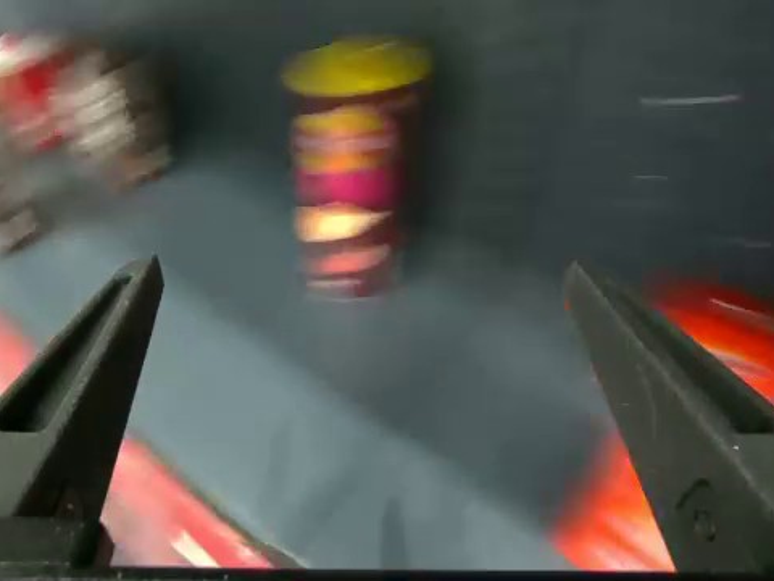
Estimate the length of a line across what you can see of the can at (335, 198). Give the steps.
Physical size ≈ 22.6 cm
Opposite edges: (320, 293), (361, 40)
Size in pixels = sqrt((361 - 320)^2 + (293 - 40)^2) = 256 px
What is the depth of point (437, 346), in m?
0.459
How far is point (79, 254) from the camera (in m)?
0.551
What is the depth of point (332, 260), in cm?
47.4
